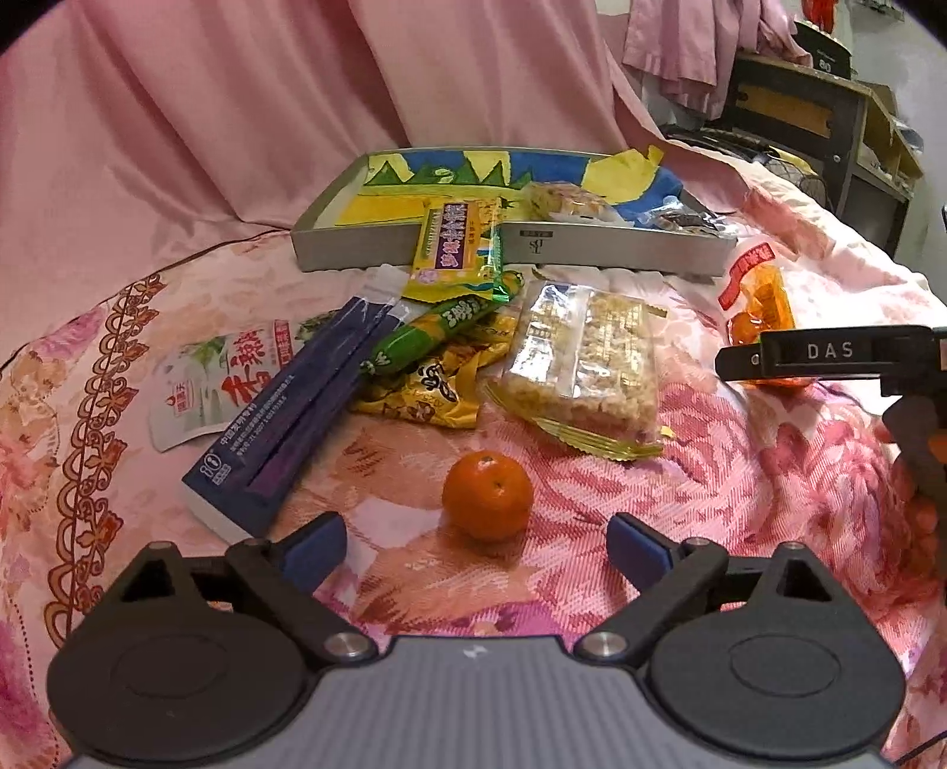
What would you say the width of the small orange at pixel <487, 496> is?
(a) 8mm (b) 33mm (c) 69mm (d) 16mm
(b) 33mm
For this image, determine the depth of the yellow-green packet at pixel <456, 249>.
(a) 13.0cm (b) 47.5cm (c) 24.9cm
(c) 24.9cm
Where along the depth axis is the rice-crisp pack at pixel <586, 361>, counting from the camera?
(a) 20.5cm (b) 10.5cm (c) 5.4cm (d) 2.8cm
(a) 20.5cm
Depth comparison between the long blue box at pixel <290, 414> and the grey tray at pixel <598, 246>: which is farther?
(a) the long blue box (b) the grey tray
(b) the grey tray
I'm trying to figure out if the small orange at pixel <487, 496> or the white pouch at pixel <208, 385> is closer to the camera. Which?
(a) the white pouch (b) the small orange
(b) the small orange
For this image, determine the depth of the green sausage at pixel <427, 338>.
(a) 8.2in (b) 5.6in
(a) 8.2in
